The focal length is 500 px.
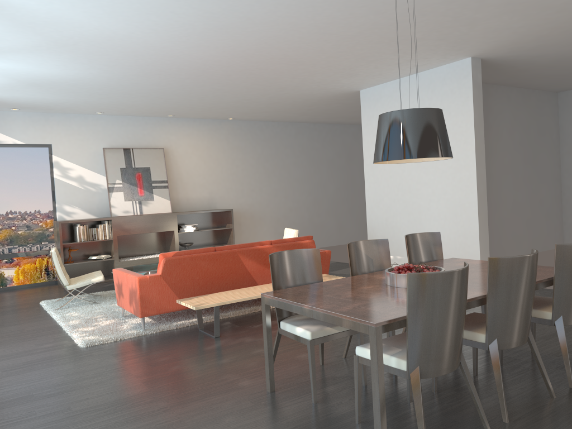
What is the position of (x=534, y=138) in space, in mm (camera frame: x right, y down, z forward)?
(4791, -1388, 9558)

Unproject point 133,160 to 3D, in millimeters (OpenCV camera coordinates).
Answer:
(-3006, -990, 9782)

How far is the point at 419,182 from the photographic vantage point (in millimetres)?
7714

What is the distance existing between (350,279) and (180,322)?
8.12ft

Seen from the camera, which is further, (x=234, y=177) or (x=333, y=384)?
(x=234, y=177)

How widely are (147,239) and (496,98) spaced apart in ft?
22.8

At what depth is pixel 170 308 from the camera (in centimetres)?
543

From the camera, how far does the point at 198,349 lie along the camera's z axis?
183 inches

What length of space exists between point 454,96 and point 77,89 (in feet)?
18.1

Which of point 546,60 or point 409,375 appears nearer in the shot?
point 409,375

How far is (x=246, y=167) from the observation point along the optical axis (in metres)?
11.4

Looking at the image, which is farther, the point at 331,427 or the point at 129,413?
the point at 129,413

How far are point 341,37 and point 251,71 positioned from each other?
1.73 metres

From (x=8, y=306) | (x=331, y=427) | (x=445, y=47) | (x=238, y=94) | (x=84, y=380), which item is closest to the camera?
(x=331, y=427)

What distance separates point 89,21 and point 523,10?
170 inches

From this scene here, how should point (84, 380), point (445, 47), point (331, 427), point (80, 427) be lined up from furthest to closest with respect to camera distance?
1. point (445, 47)
2. point (84, 380)
3. point (80, 427)
4. point (331, 427)

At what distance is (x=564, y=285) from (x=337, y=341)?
6.66 ft

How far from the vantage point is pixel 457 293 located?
8.61ft

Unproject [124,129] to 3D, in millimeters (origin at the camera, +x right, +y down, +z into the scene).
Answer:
(-3218, -1598, 9858)

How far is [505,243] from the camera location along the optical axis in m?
9.01

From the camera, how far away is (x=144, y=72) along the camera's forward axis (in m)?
6.66

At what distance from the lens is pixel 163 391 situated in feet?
12.1

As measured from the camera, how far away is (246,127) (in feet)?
37.4
